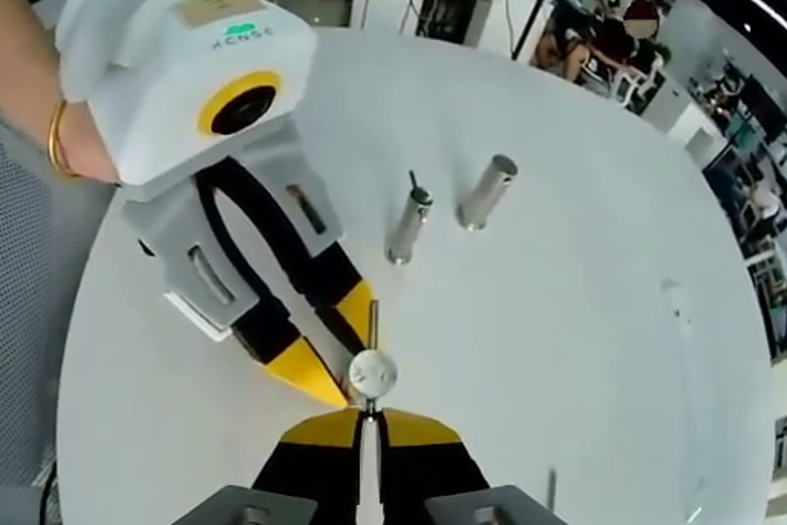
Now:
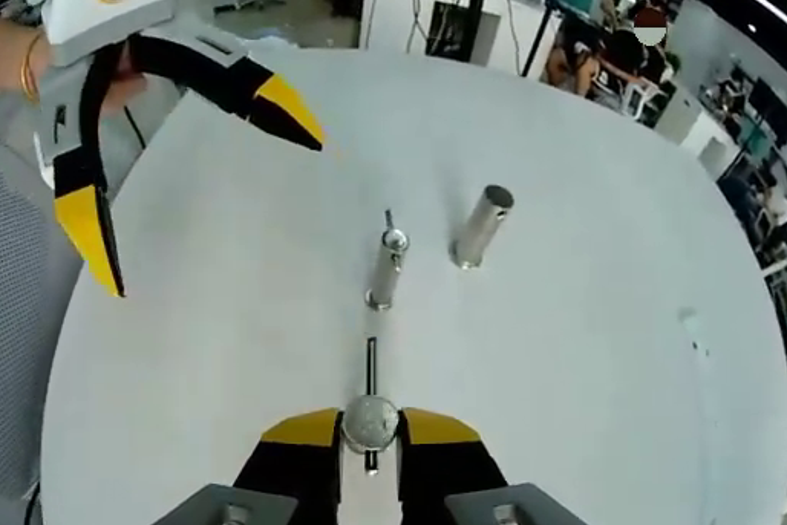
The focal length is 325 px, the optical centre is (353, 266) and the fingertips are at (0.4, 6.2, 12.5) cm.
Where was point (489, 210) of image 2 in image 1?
[496, 176]
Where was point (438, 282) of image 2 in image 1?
[447, 241]
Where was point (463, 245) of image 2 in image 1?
[469, 208]
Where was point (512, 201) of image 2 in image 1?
[515, 170]
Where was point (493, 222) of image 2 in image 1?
[499, 187]
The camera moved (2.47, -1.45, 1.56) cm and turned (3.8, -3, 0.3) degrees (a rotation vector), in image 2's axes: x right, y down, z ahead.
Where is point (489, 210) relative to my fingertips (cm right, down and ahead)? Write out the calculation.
Same point in image 1: (496, 176)
Lens distortion: too large to triangulate
Estimated depth ~ 17.4 cm
Right of the camera ~ 7.8 cm
Down from the camera ~ -3.2 cm
Offset = (right, down, depth) - fingertips = (7.8, -3.2, 17.4) - (0.4, 6.2, 12.5) = (7.4, -9.4, 4.9) cm
Is that point where the fingertips would close? no
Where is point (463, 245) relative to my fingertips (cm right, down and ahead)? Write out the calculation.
Same point in image 1: (469, 208)
Lens distortion: too large to triangulate
Estimated depth ~ 20.9 cm
Right of the camera ~ 7.4 cm
Down from the camera ~ -1.4 cm
Offset = (right, down, depth) - fingertips = (7.4, -1.4, 20.9) - (0.4, 6.2, 12.5) = (7.0, -7.6, 8.4) cm
Is that point where the fingertips would close? no
